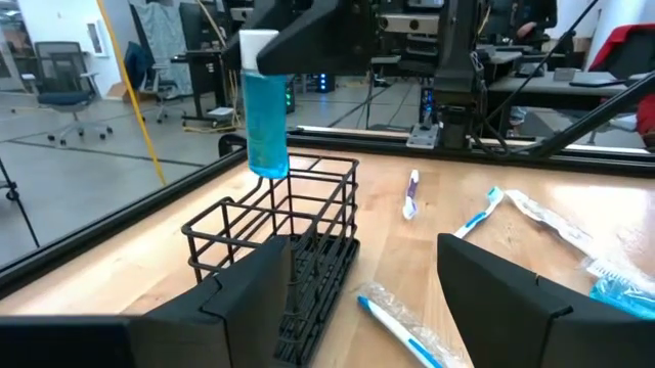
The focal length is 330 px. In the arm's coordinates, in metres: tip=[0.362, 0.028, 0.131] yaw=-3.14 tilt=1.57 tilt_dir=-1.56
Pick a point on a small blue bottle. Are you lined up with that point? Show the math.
Small blue bottle: at (264, 87)
Going straight down, the gripper lands: below the picture
Error right in the picture ≈ -0.049 m
Error up in the picture ≈ 0.107 m
Picture right, in the arm's axes = (cos(yaw), sin(yaw)) = (cos(-3.14), sin(-3.14)) = (-1.000, -0.002)
Picture up, in the arm's axes = (-sin(yaw), cos(yaw)) = (0.002, -1.000)
Move = error right * picture right + error up * picture up = -0.049 * (-1.000, -0.002) + 0.107 * (0.002, -1.000) = (0.049, -0.107) m
Target = tip + move = (0.362, 0.028) + (0.049, -0.107) = (0.411, -0.079) m
Distance to move = sqrt(0.049^2 + (-0.107)^2) = 0.118 m
Lined up (within 0.02 m)? 0.118 >= 0.02, so no
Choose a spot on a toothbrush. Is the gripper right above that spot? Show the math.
Toothbrush: at (494, 195)
Going straight down, the gripper lands: below the picture
Error right in the picture ≈ 0.204 m
Error up in the picture ≈ 0.311 m
Picture right, in the arm's axes = (cos(yaw), sin(yaw)) = (cos(-3.14), sin(-3.14)) = (-1.000, -0.002)
Picture up, in the arm's axes = (-sin(yaw), cos(yaw)) = (0.002, -1.000)
Move = error right * picture right + error up * picture up = 0.204 * (-1.000, -0.002) + 0.311 * (0.002, -1.000) = (-0.203, -0.311) m
Target = tip + move = (0.362, 0.028) + (-0.203, -0.311) = (0.159, -0.283) m
Distance to move = sqrt((-0.203)^2 + (-0.311)^2) = 0.371 m
Lined up (within 0.02 m)? 0.371 >= 0.02, so no
